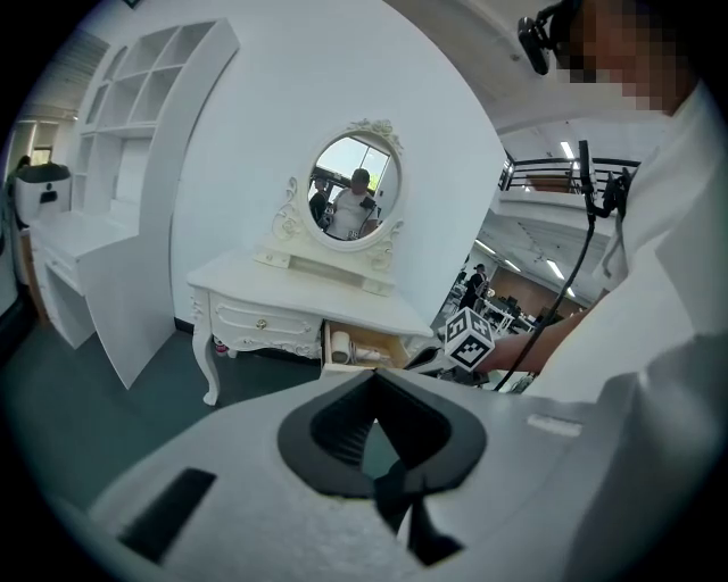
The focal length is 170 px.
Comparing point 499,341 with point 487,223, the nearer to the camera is point 499,341.
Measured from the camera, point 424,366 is 33.4 centimetres away.
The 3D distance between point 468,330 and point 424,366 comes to 13.4 centimetres.
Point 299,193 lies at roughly 73.8 centimetres from the camera.
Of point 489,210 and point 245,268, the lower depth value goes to point 245,268.
